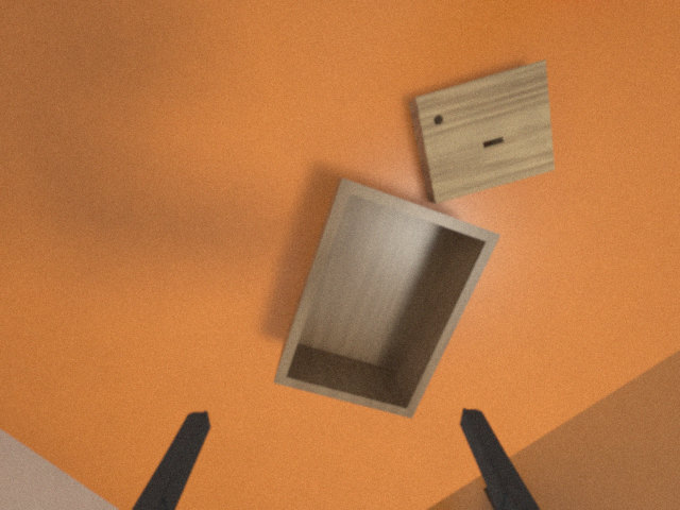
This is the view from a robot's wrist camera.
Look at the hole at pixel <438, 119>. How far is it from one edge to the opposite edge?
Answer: 0.7 cm
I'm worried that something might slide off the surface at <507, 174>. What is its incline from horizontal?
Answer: 0 deg
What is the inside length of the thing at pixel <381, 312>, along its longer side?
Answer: 14.6 cm
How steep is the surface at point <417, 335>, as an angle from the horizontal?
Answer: 90 deg
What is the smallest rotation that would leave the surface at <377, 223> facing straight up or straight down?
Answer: 0 deg
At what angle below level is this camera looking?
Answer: 75 deg
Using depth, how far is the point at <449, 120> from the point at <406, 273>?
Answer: 12.6 cm
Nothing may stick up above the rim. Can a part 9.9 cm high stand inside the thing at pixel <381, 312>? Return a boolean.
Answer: False
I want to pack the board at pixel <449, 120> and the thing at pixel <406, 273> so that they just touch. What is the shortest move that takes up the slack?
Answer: 0.6 cm
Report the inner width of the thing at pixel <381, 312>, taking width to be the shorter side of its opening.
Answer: 10.1 cm
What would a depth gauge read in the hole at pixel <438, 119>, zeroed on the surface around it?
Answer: 1.2 cm
